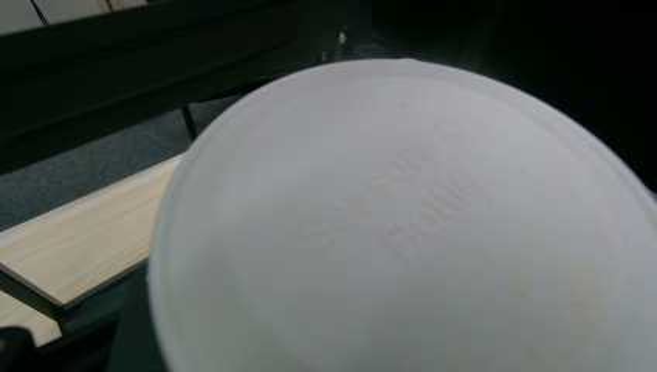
Input: In this picture, how far from the camera is the spot at x=98, y=214 (mm)?
Output: 374 millimetres
Input: Which is closer: the spot at x=134, y=210, the spot at x=55, y=185?
Output: The spot at x=134, y=210
Input: How far is the spot at x=68, y=222 away from the spot at x=123, y=251 (mm)?
Output: 78 millimetres
Input: Estimate the distance between the camera and the spot at x=89, y=268. In mm, please.
Output: 334 millimetres
Input: What depth does the camera see the spot at x=68, y=222 at (mm)?
Output: 365 millimetres
Input: In this picture, how far from the camera is the spot at x=123, y=251 (mm)?
Output: 349 millimetres
